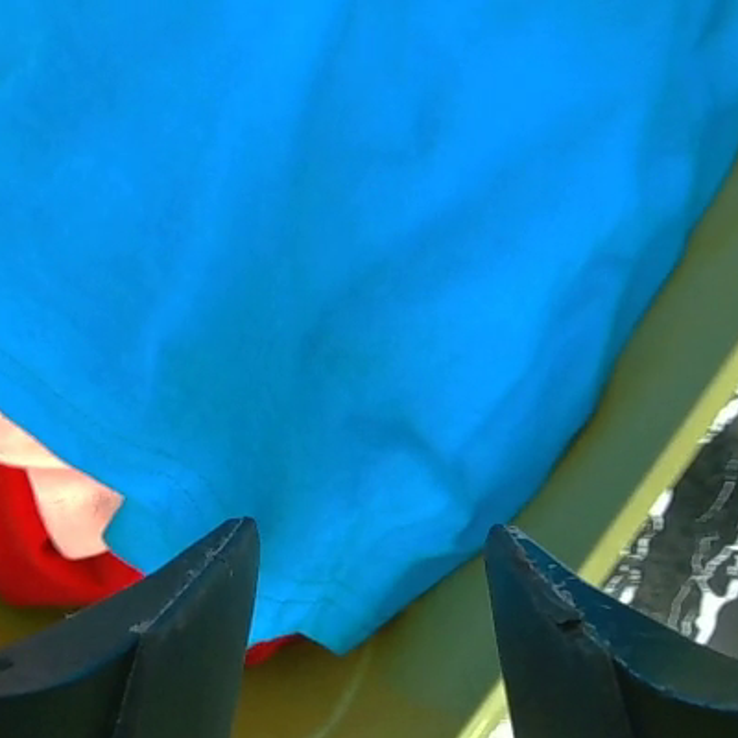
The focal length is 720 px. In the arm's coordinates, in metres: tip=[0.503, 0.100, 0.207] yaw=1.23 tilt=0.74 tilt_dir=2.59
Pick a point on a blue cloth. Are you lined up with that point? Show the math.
Blue cloth: at (310, 266)
Where the gripper would land if it went straight down: (338, 491)
Gap right in the picture ≈ -0.009 m
Gap up in the picture ≈ 0.059 m
Picture right, in the arm's axes = (cos(yaw), sin(yaw)) = (cos(1.23), sin(1.23)) = (0.334, 0.942)
Picture up, in the arm's axes = (-sin(yaw), cos(yaw)) = (-0.942, 0.334)
Move = gap right · picture right + gap up · picture up = -0.009 · (0.334, 0.942) + 0.059 · (-0.942, 0.334) = (-0.059, 0.011) m
New position = tip + move = (0.503, 0.100) + (-0.059, 0.011) = (0.444, 0.111) m
Distance to move = √((-0.059)² + 0.011²) = 0.060 m
Lined up (within 0.02 m)? 0.060 ≥ 0.02, so no
